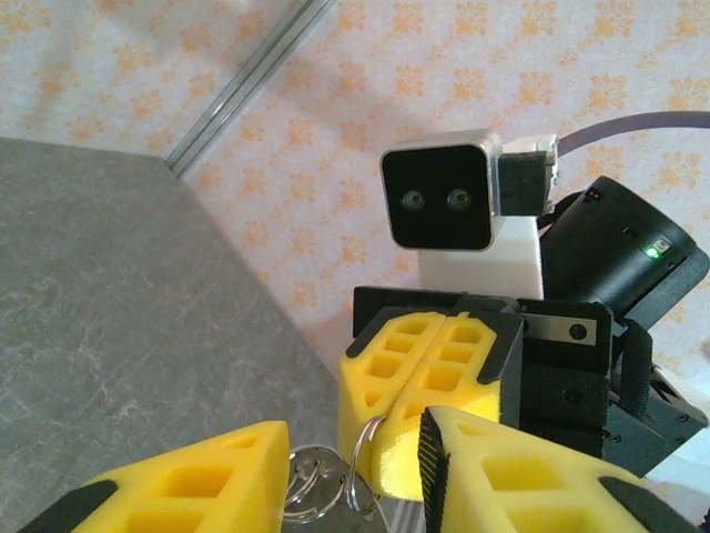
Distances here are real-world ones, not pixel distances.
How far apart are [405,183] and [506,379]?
0.266 feet

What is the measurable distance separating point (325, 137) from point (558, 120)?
363 millimetres

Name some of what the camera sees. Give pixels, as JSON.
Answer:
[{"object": "keyring", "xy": [322, 489]}]

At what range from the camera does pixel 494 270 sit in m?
0.181

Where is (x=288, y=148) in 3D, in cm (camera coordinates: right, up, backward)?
(-10.7, 20.9, -76.6)

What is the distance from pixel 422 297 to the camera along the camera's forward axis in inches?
7.07

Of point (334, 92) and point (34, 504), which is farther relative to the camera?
point (334, 92)

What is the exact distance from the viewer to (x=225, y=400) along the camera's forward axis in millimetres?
527

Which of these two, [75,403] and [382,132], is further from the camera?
[382,132]

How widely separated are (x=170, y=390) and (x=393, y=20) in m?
0.622

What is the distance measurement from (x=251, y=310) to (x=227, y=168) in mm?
286

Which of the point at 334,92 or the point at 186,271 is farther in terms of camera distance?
the point at 334,92

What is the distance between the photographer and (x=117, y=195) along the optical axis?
62.5 cm

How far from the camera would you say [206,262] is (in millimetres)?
683

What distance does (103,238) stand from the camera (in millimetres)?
550

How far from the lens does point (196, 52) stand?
0.647 metres

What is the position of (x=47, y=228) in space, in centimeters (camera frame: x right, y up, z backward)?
(-34.5, 4.5, -49.3)

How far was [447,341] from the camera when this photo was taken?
13.9 cm
